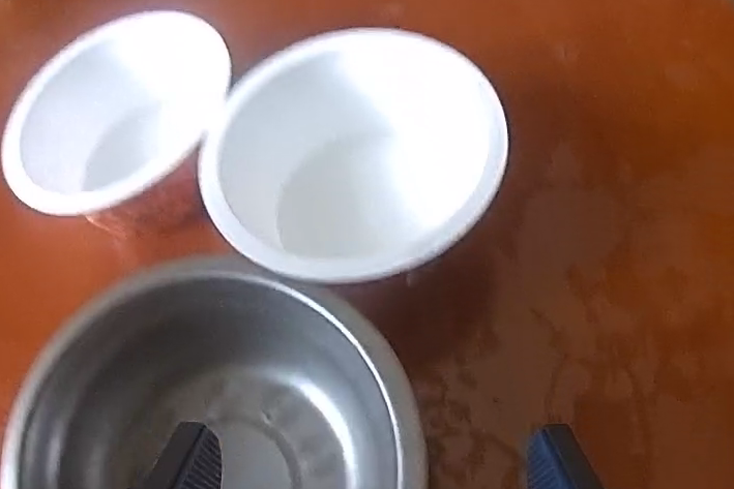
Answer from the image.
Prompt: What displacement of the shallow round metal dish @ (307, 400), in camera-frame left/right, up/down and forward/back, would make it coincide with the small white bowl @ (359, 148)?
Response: 2 centimetres right; 10 centimetres up; 4 centimetres forward

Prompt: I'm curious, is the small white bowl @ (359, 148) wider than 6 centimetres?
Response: yes

